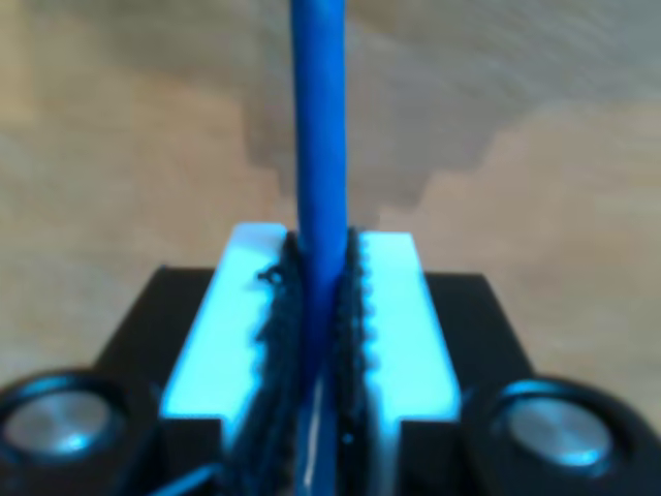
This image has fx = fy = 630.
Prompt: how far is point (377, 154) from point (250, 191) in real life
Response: 36 mm

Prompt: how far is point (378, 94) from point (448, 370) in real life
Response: 101 mm

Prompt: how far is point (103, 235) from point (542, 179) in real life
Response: 121 mm

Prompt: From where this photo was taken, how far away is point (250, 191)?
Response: 170 mm

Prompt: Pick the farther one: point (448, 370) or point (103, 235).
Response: point (103, 235)

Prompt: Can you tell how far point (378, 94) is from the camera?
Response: 158 mm

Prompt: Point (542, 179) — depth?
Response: 168 mm

